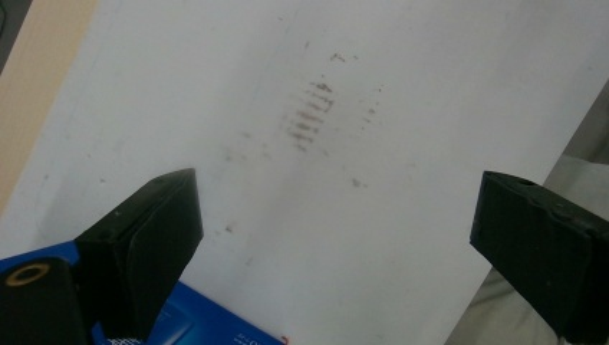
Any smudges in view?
Yep.
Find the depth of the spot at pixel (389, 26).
31.3 centimetres.
